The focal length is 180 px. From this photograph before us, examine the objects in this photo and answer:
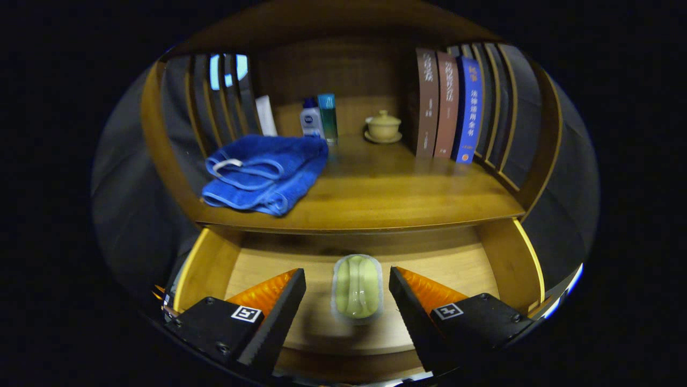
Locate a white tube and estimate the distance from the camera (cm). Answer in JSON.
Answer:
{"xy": [267, 114], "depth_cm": 34.0}

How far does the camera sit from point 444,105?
0.24 meters

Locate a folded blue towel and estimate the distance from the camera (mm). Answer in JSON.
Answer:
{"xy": [265, 174], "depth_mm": 219}

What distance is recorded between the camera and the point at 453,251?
267mm

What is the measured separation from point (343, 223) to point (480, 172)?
11.18 inches

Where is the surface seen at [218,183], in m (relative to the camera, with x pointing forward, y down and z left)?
(0.221, -0.031, 0.203)

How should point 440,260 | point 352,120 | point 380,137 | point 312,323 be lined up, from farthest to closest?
point 352,120 → point 380,137 → point 440,260 → point 312,323

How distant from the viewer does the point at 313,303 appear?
225mm

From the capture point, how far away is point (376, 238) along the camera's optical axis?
12.41 inches

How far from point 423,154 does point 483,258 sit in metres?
0.26

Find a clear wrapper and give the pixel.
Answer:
[357,288]

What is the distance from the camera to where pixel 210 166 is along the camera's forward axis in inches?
8.76

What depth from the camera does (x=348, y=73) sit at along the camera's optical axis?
0.32 metres

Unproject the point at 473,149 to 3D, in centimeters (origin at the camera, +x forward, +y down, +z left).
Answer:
(27.0, -11.6, -24.9)

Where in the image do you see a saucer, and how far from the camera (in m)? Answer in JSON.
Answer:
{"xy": [390, 141], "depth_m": 0.362}

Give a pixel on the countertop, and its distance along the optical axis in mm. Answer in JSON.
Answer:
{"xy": [387, 199], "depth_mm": 228}

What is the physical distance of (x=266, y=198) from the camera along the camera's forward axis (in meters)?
0.21

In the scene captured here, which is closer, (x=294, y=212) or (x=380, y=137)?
(x=294, y=212)

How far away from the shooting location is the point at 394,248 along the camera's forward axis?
0.964 ft

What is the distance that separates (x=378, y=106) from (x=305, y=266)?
44.9 centimetres

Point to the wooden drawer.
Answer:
(498,268)

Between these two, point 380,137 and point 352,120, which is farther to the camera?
point 352,120

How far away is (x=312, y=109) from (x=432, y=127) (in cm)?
27.1
